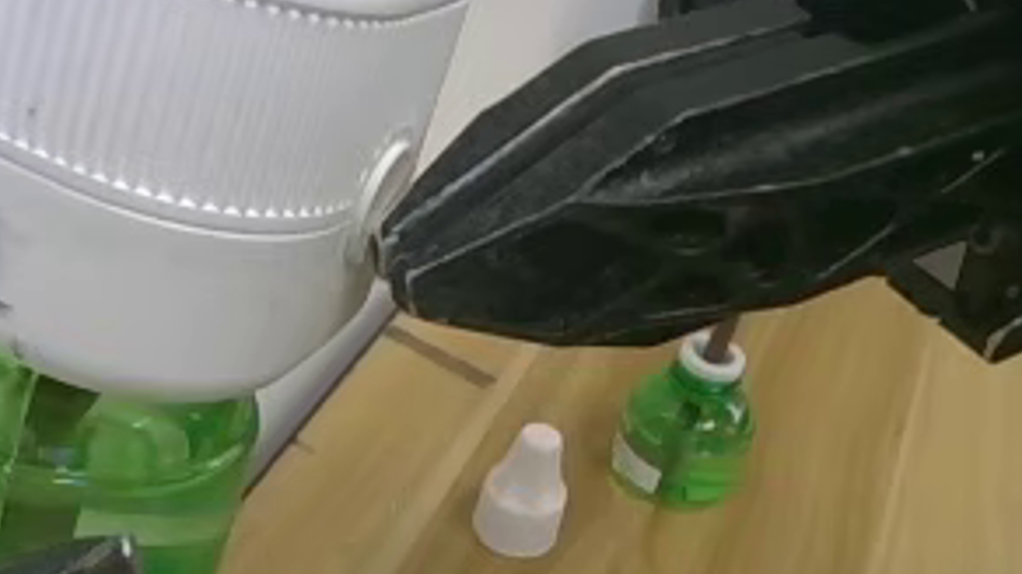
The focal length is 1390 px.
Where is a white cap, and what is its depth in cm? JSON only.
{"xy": [523, 491], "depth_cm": 41.4}
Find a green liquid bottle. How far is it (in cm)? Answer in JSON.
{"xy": [40, 460], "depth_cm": 12.0}
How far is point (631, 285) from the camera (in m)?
0.130
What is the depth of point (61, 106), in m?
0.100
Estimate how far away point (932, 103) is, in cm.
13.6
